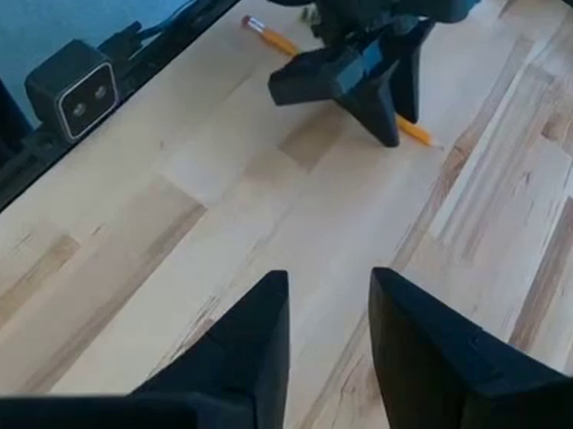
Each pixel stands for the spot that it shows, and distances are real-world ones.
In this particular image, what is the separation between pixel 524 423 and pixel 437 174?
14.13 inches

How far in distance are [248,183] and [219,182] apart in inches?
0.80

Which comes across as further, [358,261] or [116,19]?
[116,19]

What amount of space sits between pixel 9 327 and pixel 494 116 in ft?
1.303

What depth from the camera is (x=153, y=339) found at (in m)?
0.292

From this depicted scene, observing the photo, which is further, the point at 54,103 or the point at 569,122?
the point at 569,122

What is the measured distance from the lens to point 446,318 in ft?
0.257

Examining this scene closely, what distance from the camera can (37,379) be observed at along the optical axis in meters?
0.269

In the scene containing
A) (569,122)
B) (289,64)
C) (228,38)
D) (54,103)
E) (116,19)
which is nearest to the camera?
(54,103)

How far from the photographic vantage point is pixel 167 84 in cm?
35.9

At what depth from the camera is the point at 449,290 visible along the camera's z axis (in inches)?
13.91

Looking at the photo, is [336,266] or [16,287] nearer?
[16,287]

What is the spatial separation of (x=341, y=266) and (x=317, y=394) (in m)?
0.085

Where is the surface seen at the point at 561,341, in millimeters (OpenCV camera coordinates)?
(199, 92, 359)

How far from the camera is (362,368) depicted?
1.037 ft

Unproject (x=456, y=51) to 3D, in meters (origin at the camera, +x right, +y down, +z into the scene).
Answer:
(0.154, -0.149, 0.447)

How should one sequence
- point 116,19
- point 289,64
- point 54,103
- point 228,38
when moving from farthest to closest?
point 116,19 > point 228,38 > point 289,64 > point 54,103

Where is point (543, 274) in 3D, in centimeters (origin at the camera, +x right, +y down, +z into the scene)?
(19.5, 4.5, 37.8)

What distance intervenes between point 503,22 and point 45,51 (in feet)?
4.018

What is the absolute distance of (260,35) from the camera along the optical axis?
398 mm

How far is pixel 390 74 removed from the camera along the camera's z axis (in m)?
0.357

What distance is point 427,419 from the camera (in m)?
0.072

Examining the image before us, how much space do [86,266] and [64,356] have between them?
0.173 ft
